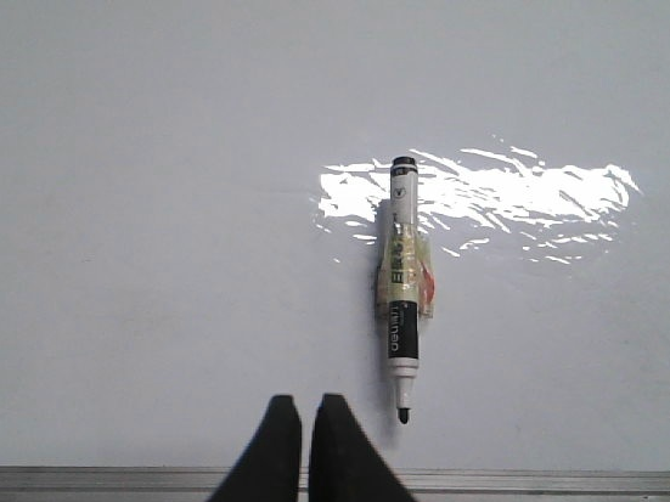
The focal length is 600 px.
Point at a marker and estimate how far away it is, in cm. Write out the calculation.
Position in the image: (401, 258)
Edge pixels: (402, 157), (402, 422)
Apparent size = 422 - 157 = 265 px
Physical size ≈ 13.6 cm
Distance from the camera = focal length × physical size / apparent size = 600 × 13.6 / 265 = 30.8 cm
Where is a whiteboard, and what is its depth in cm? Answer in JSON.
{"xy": [153, 189], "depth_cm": 33.3}
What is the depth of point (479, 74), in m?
0.373
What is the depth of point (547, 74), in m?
0.375
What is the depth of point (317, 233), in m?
0.330
